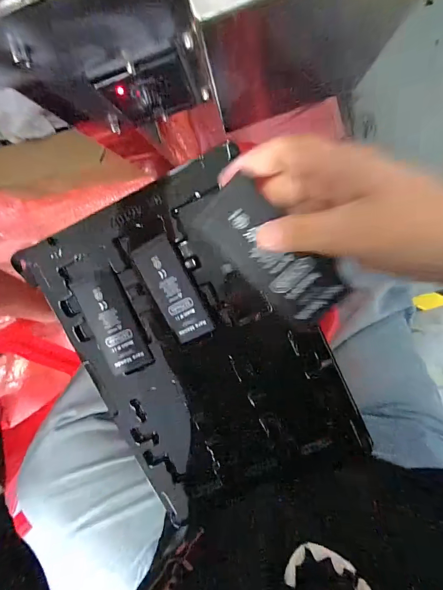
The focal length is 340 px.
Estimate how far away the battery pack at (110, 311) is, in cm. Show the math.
Edges: (83, 261), (136, 371)
True span ≈ 11.9 cm
Span in pixels = √((136 - 83)² + (371 - 261)²) = 122 px
Distance from the camera = focal length × true span / span in pixels = 340 × 11.9 / 122 = 33.2 cm
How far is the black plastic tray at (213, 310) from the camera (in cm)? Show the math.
Edges: (205, 152), (366, 454)
True span ≈ 33.7 cm
Span in pixels = √((366 - 205)² + (454 - 152)²) = 342 px
Distance from the camera = focal length × true span / span in pixels = 340 × 33.7 / 342 = 33.5 cm
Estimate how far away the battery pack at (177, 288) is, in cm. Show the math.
Edges: (146, 242), (198, 338)
True span ≈ 10.3 cm
Span in pixels = √((198 - 146)² + (338 - 242)²) = 109 px
Distance from the camera = focal length × true span / span in pixels = 340 × 10.3 / 109 = 32.1 cm
